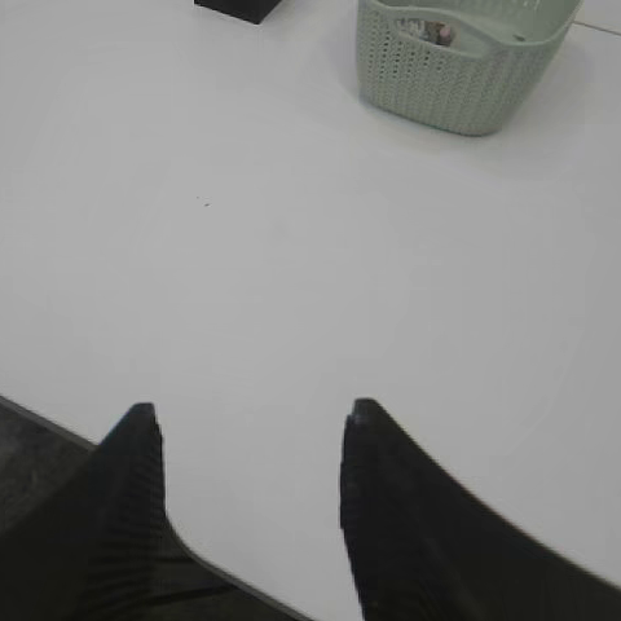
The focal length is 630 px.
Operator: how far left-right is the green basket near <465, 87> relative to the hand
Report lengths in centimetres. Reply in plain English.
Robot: The left-right offset of the green basket near <465, 87> with respect to the end effector is 16.5 cm to the right.
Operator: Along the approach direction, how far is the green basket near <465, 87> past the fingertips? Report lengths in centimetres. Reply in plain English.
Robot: The axial distance from the jaws to the green basket near <465, 87> is 38.1 cm.
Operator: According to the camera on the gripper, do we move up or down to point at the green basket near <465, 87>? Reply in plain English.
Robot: For the fingers to point right at the green basket near <465, 87>, the wrist-cam view says move up.
